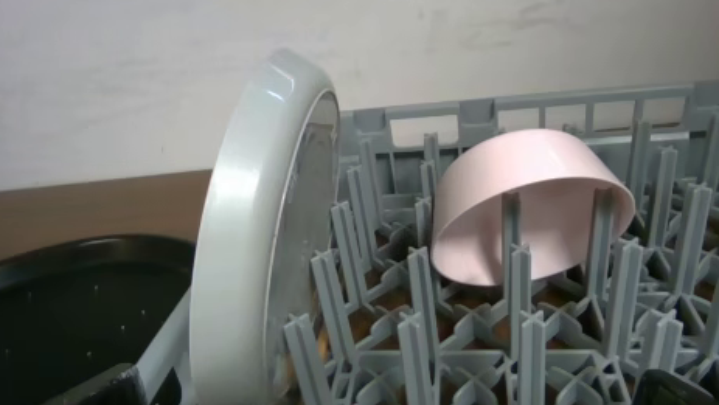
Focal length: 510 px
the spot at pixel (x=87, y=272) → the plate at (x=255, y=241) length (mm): 357
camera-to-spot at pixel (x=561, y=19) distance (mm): 543
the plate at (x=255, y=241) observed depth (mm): 192
